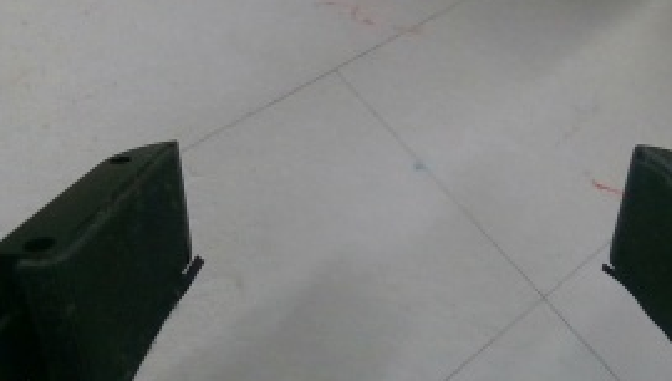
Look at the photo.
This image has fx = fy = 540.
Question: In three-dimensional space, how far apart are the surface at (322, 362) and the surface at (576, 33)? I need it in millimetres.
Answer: Approximately 139 mm.

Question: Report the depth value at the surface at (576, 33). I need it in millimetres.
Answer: I'd say 182 mm.

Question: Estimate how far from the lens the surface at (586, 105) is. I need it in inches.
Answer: It's 6.6 in away.

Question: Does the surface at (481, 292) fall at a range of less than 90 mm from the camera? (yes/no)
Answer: no

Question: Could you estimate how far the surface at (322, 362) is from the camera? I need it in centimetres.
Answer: That's 12.5 cm.

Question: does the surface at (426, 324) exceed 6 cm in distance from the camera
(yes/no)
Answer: yes

